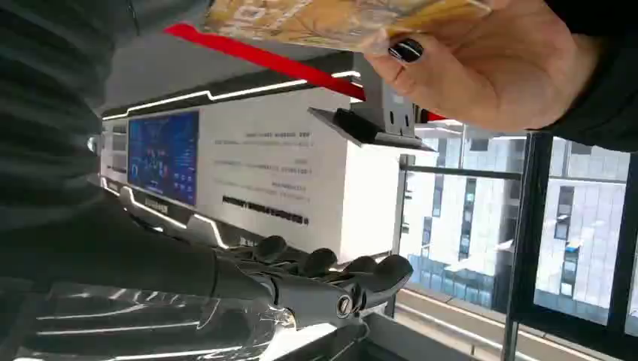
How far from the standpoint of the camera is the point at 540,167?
287.4 cm

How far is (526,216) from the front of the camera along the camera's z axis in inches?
113.04

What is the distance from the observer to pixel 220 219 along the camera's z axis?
15.308 feet
